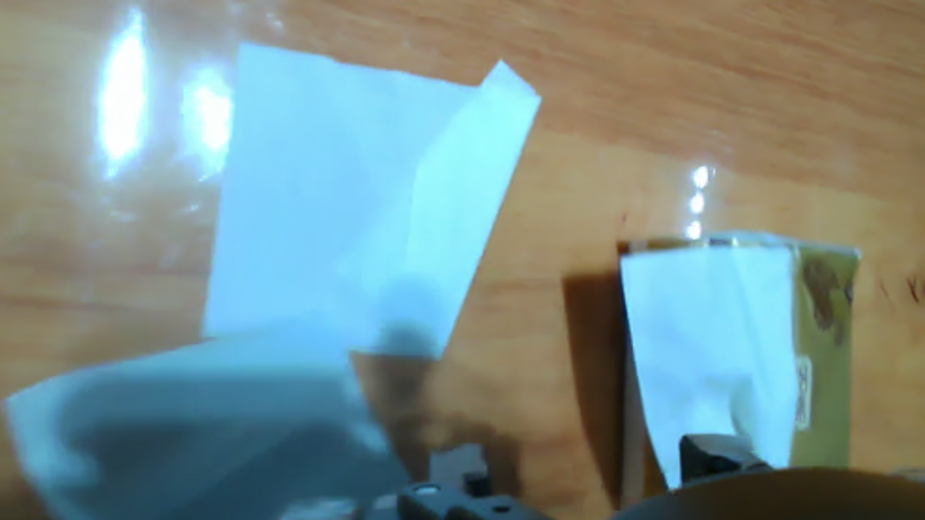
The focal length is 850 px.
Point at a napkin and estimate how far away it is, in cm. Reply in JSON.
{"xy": [375, 150], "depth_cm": 35.3}
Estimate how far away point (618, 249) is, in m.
0.390
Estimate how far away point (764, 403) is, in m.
0.336
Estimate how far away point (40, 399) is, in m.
0.314
